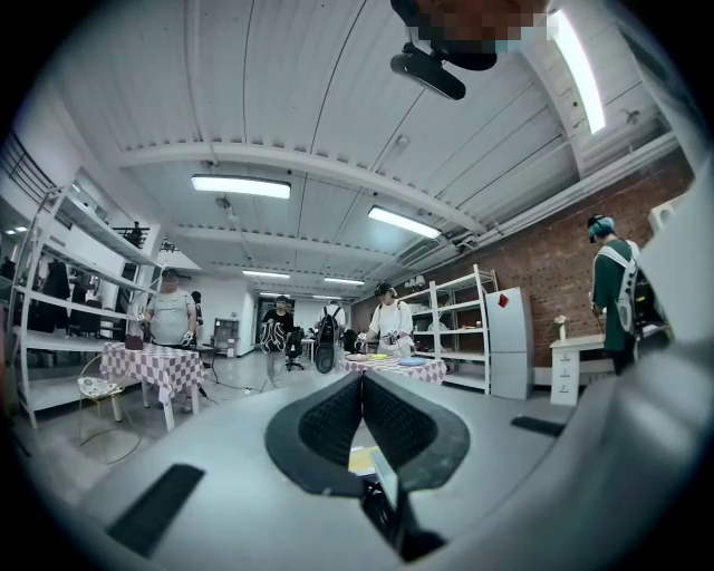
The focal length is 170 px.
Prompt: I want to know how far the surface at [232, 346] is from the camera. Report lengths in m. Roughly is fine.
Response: Roughly 4.45 m.

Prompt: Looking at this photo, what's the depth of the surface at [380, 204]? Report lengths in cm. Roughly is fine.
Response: Roughly 237 cm.

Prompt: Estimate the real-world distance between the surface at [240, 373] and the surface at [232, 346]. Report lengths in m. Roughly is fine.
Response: Roughly 2.01 m.

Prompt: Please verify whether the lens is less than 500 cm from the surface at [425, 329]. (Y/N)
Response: Y.

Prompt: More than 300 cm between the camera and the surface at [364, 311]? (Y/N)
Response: Y.

